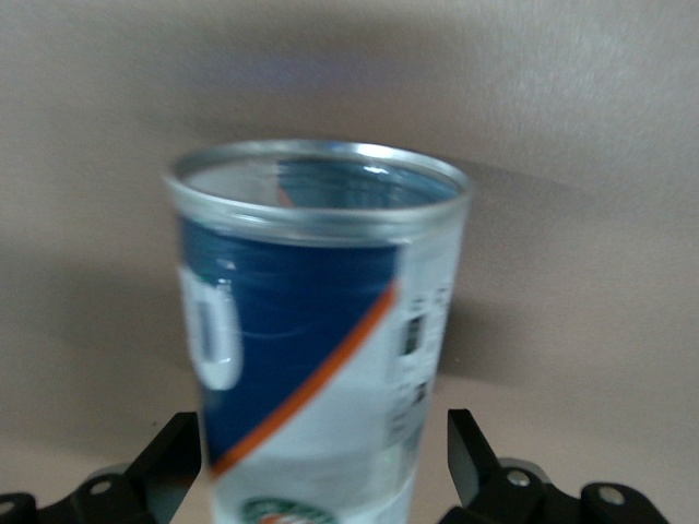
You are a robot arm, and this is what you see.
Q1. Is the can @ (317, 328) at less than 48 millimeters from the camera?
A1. no

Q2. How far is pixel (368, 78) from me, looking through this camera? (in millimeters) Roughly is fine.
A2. It's about 132 millimeters away.

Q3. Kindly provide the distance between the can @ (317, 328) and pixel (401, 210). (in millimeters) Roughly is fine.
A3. Approximately 36 millimeters.

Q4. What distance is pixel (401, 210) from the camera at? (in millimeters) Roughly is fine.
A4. 106 millimeters.

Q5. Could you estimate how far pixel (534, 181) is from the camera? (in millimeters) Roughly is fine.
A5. 138 millimeters or so.

